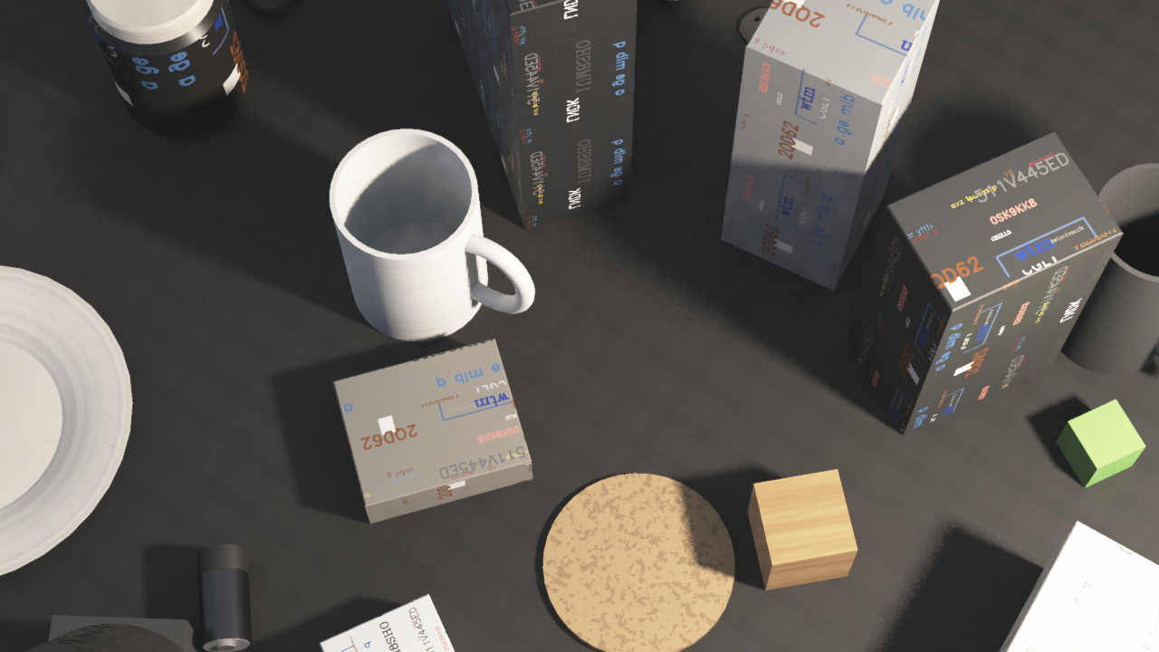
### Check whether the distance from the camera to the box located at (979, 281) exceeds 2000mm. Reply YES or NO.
NO

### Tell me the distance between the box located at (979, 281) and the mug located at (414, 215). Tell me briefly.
Around 336mm.

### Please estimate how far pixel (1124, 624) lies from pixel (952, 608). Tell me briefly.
Looks like 106mm.

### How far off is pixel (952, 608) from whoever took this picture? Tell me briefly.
Maybe 1009mm.

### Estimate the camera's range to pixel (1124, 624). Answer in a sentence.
It's roughly 926mm from the lens.

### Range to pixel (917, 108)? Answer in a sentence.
It's roughly 1133mm from the lens.

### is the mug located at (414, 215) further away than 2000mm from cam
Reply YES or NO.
NO

